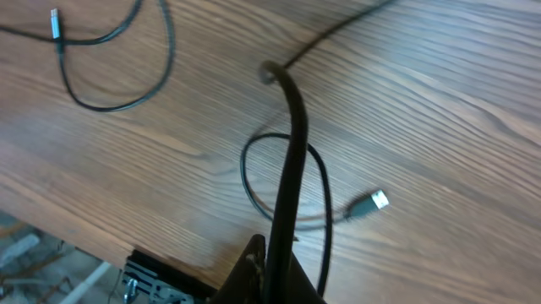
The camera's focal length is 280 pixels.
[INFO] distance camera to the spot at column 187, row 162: 32.3 centimeters
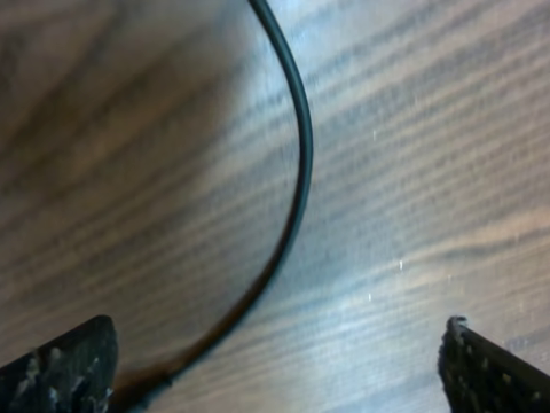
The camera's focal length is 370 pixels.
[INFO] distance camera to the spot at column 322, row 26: 11.9 centimeters
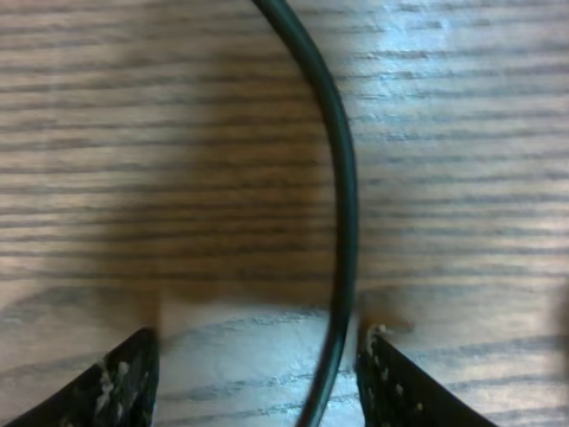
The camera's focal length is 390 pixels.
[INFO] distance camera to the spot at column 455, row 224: 9.0 centimeters
